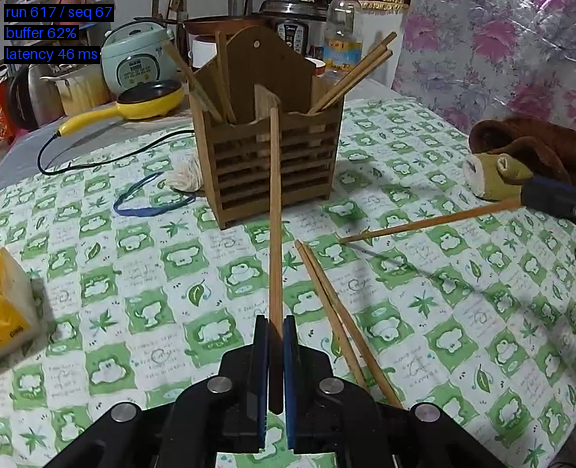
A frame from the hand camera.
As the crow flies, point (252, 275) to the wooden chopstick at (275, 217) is 13.7 centimetres.
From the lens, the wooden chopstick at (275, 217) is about 16.0 centimetres away.
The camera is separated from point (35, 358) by 19.7 centimetres.
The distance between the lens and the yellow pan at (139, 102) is 52.5 centimetres.
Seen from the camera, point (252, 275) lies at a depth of 28.6 centimetres.
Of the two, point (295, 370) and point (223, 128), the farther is point (223, 128).
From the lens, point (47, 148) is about 49.1 centimetres away.
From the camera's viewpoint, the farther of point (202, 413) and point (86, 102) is point (86, 102).
